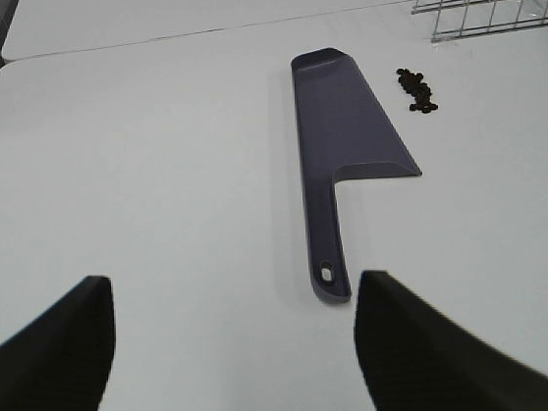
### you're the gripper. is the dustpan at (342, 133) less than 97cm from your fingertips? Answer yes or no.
Yes.

